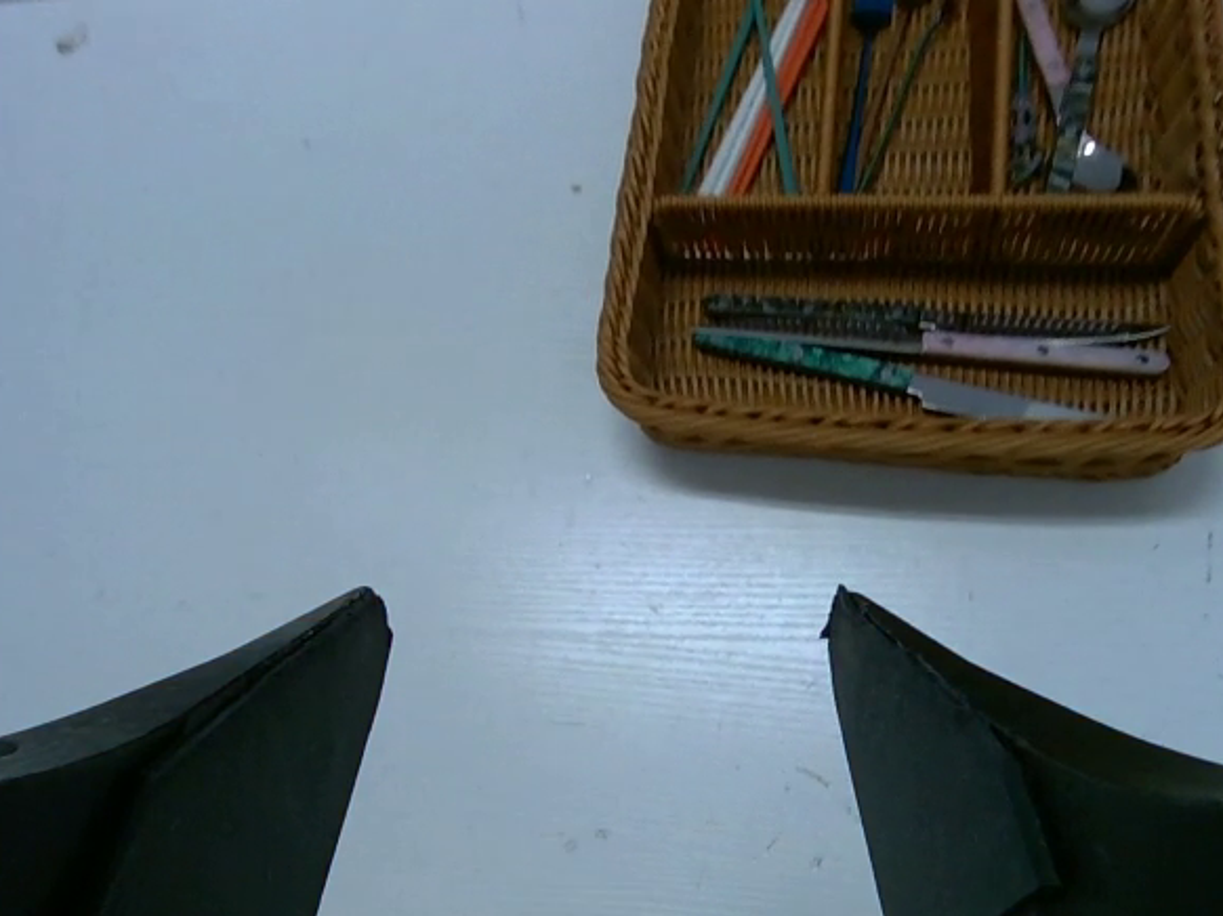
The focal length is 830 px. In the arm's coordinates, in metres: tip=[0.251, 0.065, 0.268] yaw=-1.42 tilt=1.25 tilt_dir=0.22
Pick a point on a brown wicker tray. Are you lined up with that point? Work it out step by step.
Brown wicker tray: pixel (1161, 253)
Where the gripper would land if lowered vertically: (731, 741)
Error right in the image ≈ 0.223 m
Error up in the image ≈ 0.231 m
Image right, in the arm's axes = (cos(yaw), sin(yaw)) = (cos(-1.42), sin(-1.42)) = (0.150, -0.989)
Image up, in the arm's axes = (-sin(yaw), cos(yaw)) = (0.989, 0.150)
Move = error right * image right + error up * image up = 0.223 * (0.150, -0.989) + 0.231 * (0.989, 0.150) = (0.262, -0.186) m
New position = tip + move = (0.251, 0.065) + (0.262, -0.186) = (0.513, -0.121) m
Distance to move = sqrt(0.262^2 + (-0.186)^2) = 0.321 m
Lined up (within 0.02 m)? 0.321 >= 0.02, so no
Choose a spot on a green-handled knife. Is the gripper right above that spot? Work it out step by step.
Green-handled knife: pixel (942, 398)
Where the gripper would land if lowered vertically: (731, 741)
Error right in the image ≈ 0.112 m
Error up in the image ≈ 0.166 m
Image right, in the arm's axes = (cos(yaw), sin(yaw)) = (cos(-1.42), sin(-1.42)) = (0.150, -0.989)
Image up, in the arm's axes = (-sin(yaw), cos(yaw)) = (0.989, 0.150)
Move = error right * image right + error up * image up = 0.112 * (0.150, -0.989) + 0.166 * (0.989, 0.150) = (0.181, -0.086) m
New position = tip + move = (0.251, 0.065) + (0.181, -0.086) = (0.432, -0.021) m
Distance to move = sqrt(0.181^2 + (-0.086)^2) = 0.200 m
Lined up (within 0.02 m)? 0.200 >= 0.02, so no
